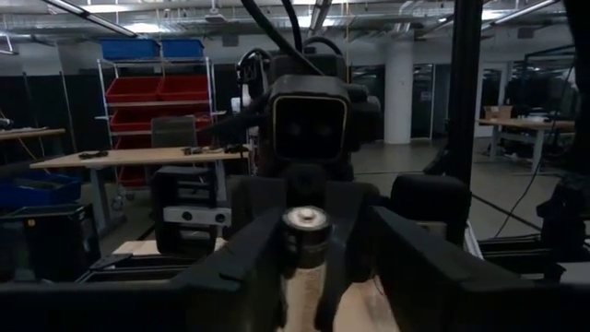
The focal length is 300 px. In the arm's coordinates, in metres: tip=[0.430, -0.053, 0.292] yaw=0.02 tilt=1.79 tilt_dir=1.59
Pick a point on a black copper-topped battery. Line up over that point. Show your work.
Black copper-topped battery: pixel (308, 227)
Going straight down, the gripper lands at: (324, 299)
Gap right in the picture ≈ -0.006 m
Gap up in the picture ≈ -0.018 m, ignoring height (the point only appears above the landing spot because of the viewpoint)
Picture right, in the arm's axes = (cos(yaw), sin(yaw)) = (cos(0.02), sin(0.02)) = (1.000, 0.020)
Picture up, in the arm's axes = (-sin(yaw), cos(yaw)) = (-0.020, 1.000)
Move = gap right × picture right + gap up × picture up = -0.006 × (1.000, 0.020) + (-0.018) × (-0.020, 1.000) = (-0.006, -0.018) m
New position = tip + move = (0.430, -0.053) + (-0.006, -0.018) = (0.424, -0.071) m
Distance to move = √((-0.006)² + (-0.018)²) = 0.019 m
Lined up already (within 0.02 m)? 0.019 < 0.02, so yes
